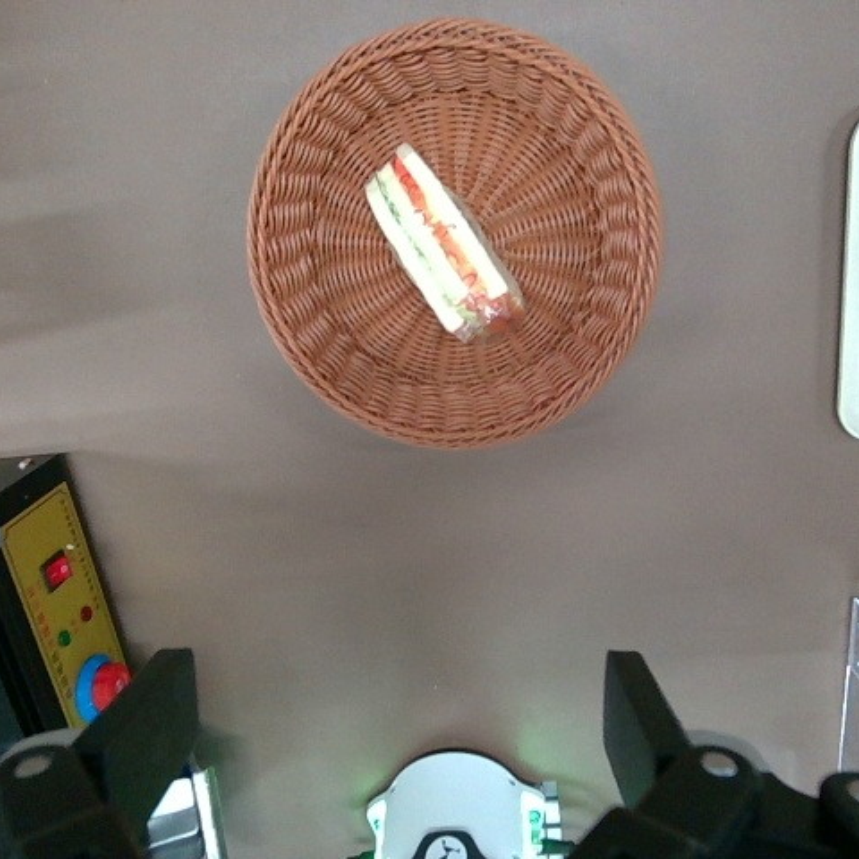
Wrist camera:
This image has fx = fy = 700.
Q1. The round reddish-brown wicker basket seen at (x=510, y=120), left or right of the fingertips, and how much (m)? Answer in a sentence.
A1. With respect to the gripper tips, the lateral displacement of the round reddish-brown wicker basket seen at (x=510, y=120) is 0.052 metres to the right.

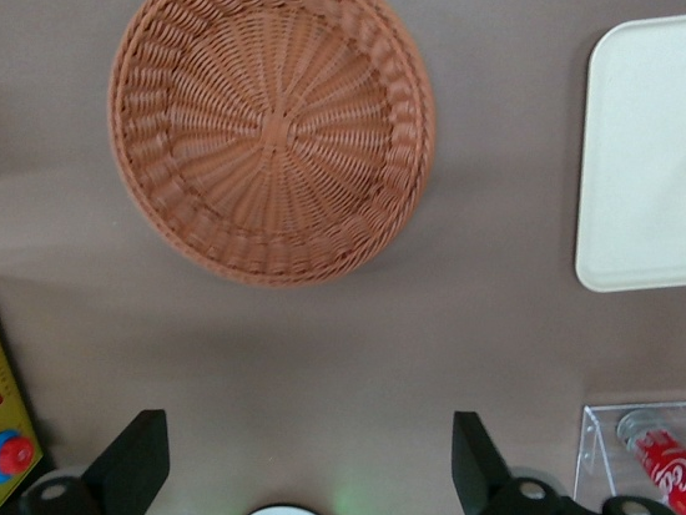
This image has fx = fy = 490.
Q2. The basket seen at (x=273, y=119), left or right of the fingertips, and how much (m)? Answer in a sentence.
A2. With respect to the gripper tips, the lateral displacement of the basket seen at (x=273, y=119) is 0.059 metres to the left.

